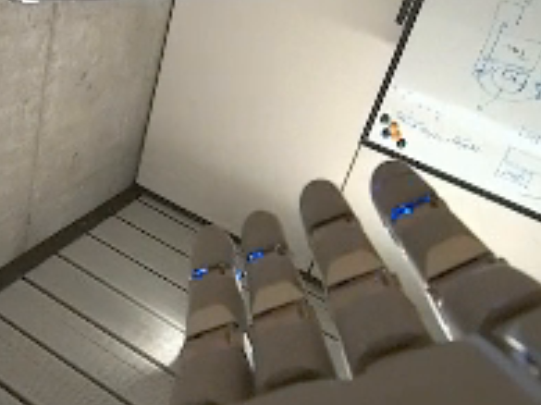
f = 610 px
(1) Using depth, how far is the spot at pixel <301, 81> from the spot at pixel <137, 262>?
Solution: About 2.9 ft apart.
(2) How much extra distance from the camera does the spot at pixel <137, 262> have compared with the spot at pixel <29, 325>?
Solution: 1.6 ft more distance.
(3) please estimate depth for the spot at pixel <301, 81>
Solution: It's about 8.0 ft away.
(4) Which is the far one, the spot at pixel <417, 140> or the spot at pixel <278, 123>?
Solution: The spot at pixel <278, 123> is more distant.
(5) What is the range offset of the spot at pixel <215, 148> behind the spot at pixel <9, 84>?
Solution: 3.0 ft behind.
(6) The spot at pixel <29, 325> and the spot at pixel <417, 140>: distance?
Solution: It's about 4.5 ft.
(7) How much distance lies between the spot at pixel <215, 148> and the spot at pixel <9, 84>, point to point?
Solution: Estimated: 3.5 ft.
